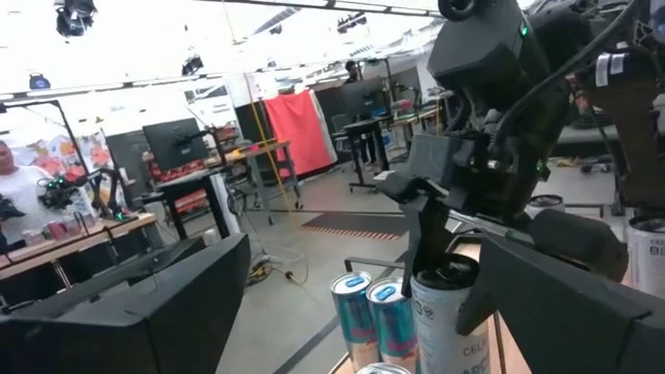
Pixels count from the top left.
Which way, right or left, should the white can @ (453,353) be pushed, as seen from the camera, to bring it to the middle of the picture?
left

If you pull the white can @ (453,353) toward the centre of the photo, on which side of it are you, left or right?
left

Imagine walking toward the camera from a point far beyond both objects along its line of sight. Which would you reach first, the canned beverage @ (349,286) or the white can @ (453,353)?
the canned beverage

